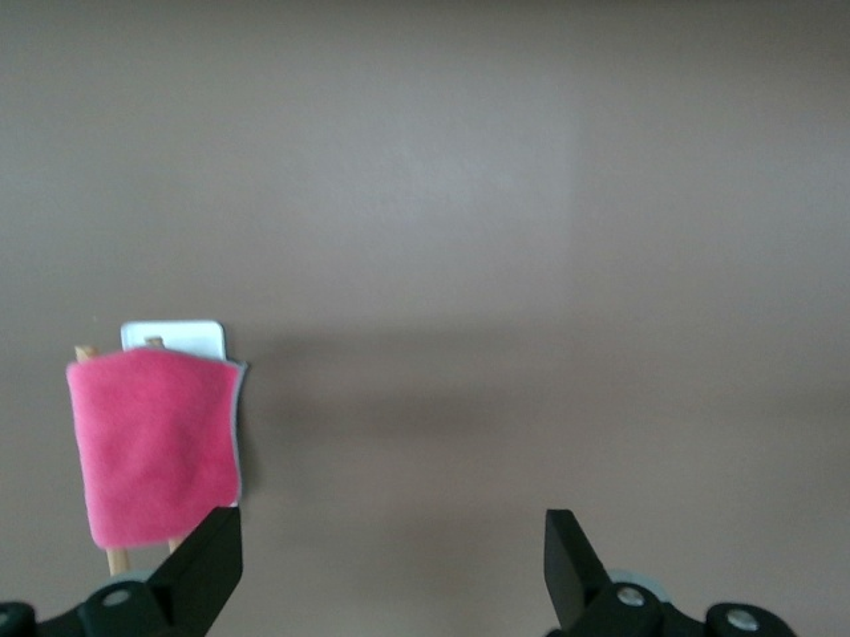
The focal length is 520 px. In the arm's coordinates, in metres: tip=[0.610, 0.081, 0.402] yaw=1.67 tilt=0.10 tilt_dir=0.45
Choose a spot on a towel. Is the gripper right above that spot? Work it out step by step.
Towel: pixel (156, 447)
Spot straight below the gripper: (407, 314)
Gap right in the image ≈ -0.231 m
Gap up in the image ≈ -0.100 m
Image right, in the arm's axes = (cos(yaw), sin(yaw)) = (cos(1.67), sin(1.67)) = (-0.099, 0.995)
Image up, in the arm's axes = (-sin(yaw), cos(yaw)) = (-0.995, -0.099)
Move = gap right · image right + gap up · image up = -0.231 · (-0.099, 0.995) + (-0.100) · (-0.995, -0.099) = (0.122, -0.220) m
New position = tip + move = (0.610, 0.081) + (0.122, -0.220) = (0.732, -0.139) m
Distance to move = √(0.122² + (-0.220)²) = 0.252 m
Lined up (within 0.02 m)? 0.252 ≥ 0.02, so no
